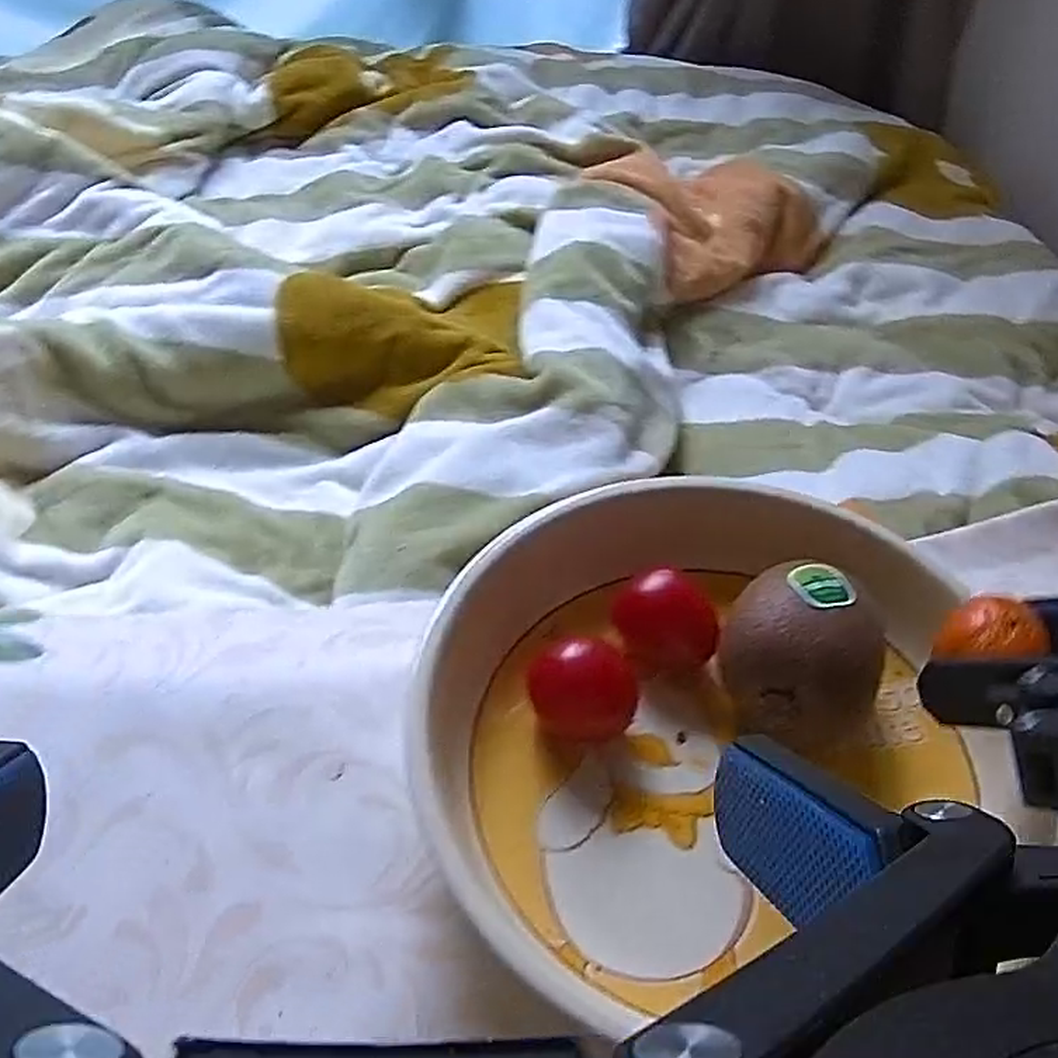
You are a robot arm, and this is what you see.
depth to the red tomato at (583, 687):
11.0 inches
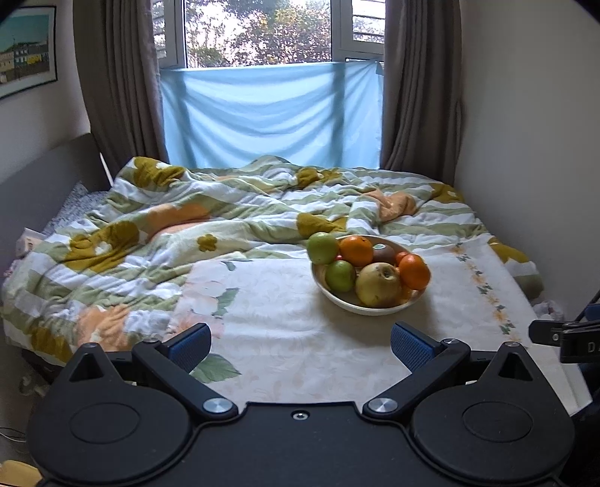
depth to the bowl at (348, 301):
16.5 inches
